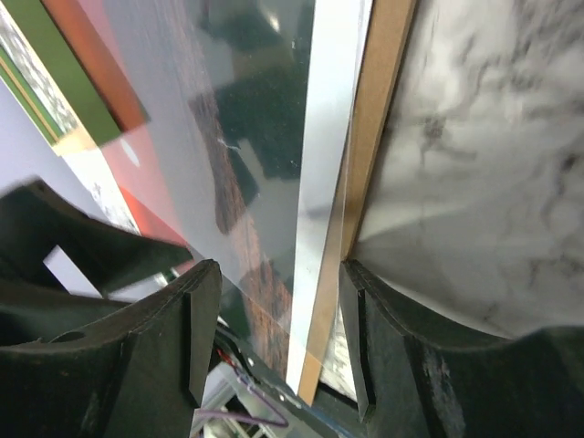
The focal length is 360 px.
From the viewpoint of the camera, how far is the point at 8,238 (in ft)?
0.706

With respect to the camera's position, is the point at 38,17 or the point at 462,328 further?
the point at 38,17

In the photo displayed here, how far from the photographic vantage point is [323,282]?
0.175 m

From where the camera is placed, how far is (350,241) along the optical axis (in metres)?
0.139

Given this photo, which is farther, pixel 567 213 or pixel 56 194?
pixel 56 194

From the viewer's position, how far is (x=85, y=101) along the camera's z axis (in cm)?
24.3

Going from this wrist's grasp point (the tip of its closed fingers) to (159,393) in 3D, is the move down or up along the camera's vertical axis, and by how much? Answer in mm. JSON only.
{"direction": "down", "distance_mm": 19}

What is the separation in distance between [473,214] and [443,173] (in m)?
0.014

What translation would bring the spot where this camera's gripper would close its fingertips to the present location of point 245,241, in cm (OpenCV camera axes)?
(-2.4, -0.7, 7.1)

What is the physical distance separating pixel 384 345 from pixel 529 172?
0.050 metres

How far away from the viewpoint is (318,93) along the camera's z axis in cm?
10.6

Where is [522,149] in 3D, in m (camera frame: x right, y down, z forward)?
(0.050, -0.016, 0.077)

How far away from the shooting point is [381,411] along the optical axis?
84mm

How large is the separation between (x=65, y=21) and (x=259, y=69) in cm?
17.8

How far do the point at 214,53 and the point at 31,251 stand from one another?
0.621 ft

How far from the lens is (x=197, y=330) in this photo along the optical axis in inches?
4.30

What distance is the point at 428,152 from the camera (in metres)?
0.095

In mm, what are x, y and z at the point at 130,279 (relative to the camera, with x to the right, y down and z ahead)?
(-124, 44, 268)

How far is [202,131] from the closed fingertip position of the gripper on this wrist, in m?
0.079

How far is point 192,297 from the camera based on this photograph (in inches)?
4.12

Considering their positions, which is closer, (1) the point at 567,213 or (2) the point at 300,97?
(1) the point at 567,213

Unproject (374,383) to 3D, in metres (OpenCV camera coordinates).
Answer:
(0.020, 0.041, 0.091)

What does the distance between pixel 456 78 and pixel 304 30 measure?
43 millimetres

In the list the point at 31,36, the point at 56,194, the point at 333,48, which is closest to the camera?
the point at 333,48

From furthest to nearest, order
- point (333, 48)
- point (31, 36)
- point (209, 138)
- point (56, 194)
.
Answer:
point (56, 194) → point (31, 36) → point (209, 138) → point (333, 48)

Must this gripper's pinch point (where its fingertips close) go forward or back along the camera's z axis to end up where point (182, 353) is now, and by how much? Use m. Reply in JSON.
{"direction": "back", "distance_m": 0.054}

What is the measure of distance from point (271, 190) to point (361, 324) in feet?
0.250
